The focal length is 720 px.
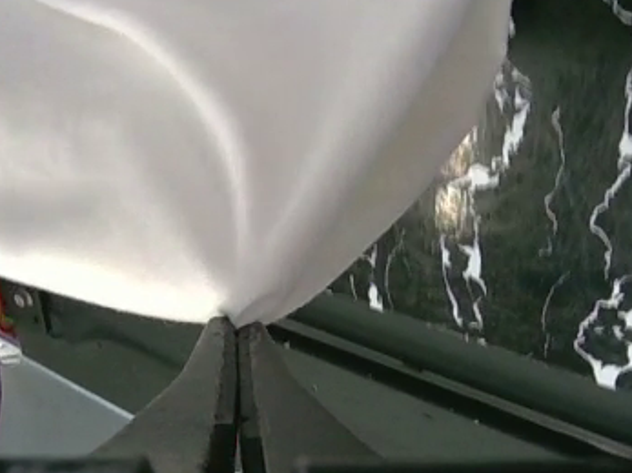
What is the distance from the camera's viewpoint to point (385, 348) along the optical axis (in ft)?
1.189

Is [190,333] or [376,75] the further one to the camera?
[190,333]

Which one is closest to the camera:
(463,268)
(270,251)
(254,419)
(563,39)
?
(254,419)

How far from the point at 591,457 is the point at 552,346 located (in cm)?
5.7

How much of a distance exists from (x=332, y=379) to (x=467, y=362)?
8.0 centimetres

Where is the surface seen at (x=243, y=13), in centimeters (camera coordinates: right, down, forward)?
(-2.4, -7.2, 23.1)

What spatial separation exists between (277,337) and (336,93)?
0.223 metres

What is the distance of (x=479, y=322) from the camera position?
32.3cm

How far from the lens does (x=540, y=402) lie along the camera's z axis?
0.326m

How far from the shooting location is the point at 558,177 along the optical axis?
0.277 m

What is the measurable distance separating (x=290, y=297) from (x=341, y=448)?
0.285 feet

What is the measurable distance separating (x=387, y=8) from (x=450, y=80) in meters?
0.029

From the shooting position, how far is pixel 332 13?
0.223 m

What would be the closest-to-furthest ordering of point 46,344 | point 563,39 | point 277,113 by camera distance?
point 277,113
point 563,39
point 46,344

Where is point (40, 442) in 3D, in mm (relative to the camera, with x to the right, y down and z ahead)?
(-253, 190, 632)

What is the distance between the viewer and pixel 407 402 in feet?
1.193

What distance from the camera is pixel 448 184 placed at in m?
0.303

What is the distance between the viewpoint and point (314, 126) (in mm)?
191

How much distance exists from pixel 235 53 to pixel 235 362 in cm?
12.5

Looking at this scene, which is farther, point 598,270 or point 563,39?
point 598,270

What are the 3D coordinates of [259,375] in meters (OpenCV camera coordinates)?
(-0.009, 0.021, 0.108)

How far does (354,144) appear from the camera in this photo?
188 millimetres

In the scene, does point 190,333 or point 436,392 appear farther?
point 190,333
